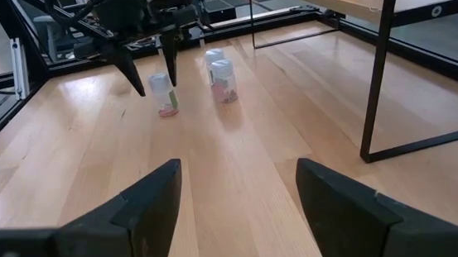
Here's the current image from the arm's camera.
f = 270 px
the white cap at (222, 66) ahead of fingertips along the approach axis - 30.6 centimetres
